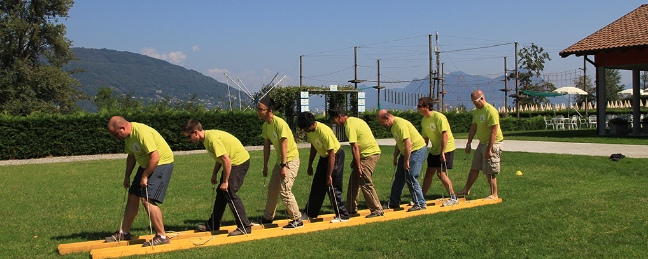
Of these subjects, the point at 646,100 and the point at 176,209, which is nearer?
the point at 176,209

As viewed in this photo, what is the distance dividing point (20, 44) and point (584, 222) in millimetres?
50205

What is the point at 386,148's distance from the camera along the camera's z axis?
18.4 metres

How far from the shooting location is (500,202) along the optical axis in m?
7.46

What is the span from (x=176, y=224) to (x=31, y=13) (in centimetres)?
4610

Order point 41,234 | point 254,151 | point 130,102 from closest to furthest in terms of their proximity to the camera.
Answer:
point 41,234, point 254,151, point 130,102

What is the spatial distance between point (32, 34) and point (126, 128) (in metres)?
47.0

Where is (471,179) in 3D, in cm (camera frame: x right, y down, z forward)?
(247, 84, 810)

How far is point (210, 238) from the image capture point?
5460 millimetres

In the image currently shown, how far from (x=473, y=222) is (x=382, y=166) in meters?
6.78

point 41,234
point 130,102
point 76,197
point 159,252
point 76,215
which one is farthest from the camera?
point 130,102

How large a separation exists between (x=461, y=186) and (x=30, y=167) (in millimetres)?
12838

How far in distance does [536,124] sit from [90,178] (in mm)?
30124

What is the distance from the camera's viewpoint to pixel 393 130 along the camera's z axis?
23.0 ft

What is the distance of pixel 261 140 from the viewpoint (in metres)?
23.3

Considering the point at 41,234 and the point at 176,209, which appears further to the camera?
the point at 176,209

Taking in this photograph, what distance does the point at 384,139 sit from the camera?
24947mm

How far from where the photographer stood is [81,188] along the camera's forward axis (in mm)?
10109

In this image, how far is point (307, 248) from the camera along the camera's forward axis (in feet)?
16.8

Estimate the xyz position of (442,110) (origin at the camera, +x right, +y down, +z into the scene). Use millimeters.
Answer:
(8486, -1364, 34493)

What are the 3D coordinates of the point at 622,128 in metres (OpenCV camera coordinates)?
(13.18, -0.03, 21.23)

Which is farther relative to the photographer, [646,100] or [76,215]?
[646,100]

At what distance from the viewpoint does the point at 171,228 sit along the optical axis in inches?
255
